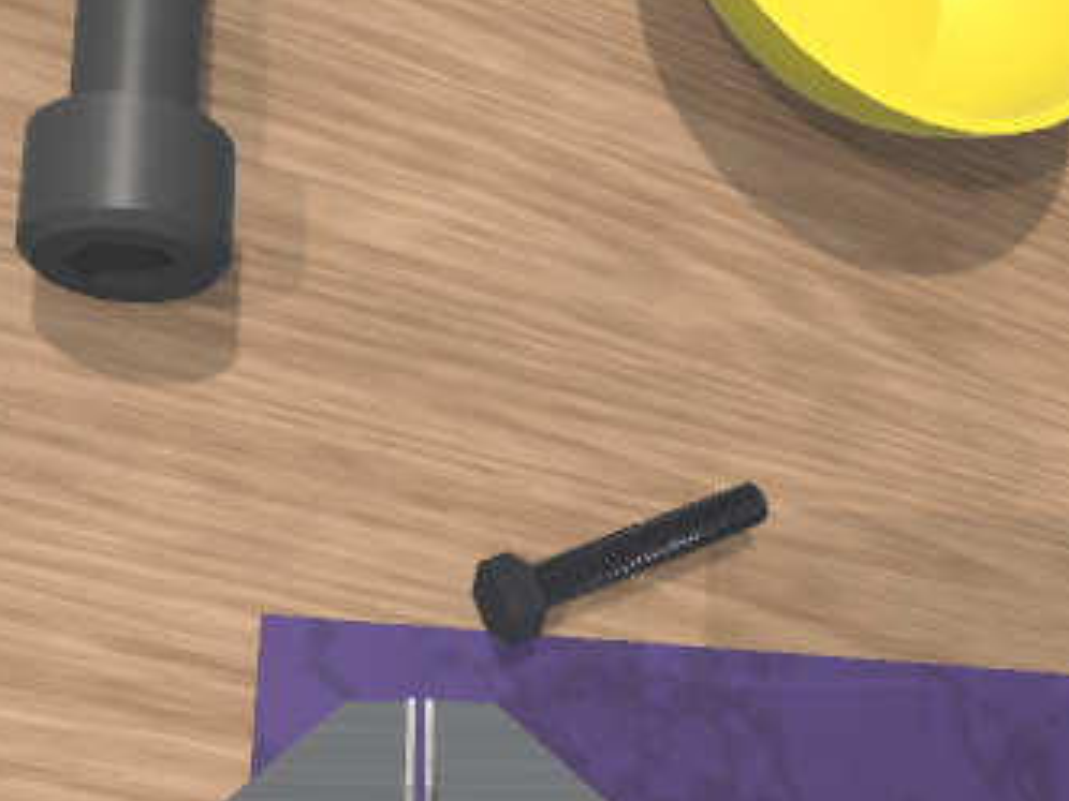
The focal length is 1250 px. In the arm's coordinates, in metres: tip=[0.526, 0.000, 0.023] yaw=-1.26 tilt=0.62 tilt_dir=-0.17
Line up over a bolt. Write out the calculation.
Bolt: pixel (603, 561)
Where the gripper would land if it went straight down: (295, 742)
Offset right in the image ≈ 0.047 m
Offset up in the image ≈ 0.030 m
Image right, in the arm's axes = (cos(yaw), sin(yaw)) = (cos(-1.26), sin(-1.26)) = (0.306, -0.952)
Image up, in the arm's axes = (-sin(yaw), cos(yaw)) = (0.952, 0.306)
Move = offset right × image right + offset up × image up = 0.047 × (0.306, -0.952) + 0.030 × (0.952, 0.306) = (0.043, -0.036) m
Target = tip + move = (0.526, 0.000) + (0.043, -0.036) = (0.569, -0.036) m
Length of the move = √(0.043² + (-0.036)²) = 0.056 m
Lined up before moving (within 0.02 m)? 0.056 ≥ 0.02, so no
